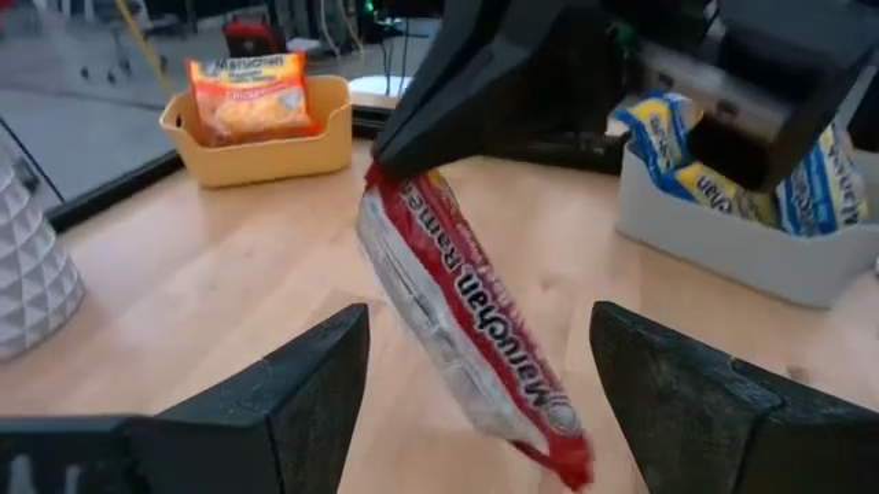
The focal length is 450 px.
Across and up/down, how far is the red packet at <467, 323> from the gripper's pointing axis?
1mm left / 24mm down
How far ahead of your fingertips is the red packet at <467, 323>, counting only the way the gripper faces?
roughly 46mm
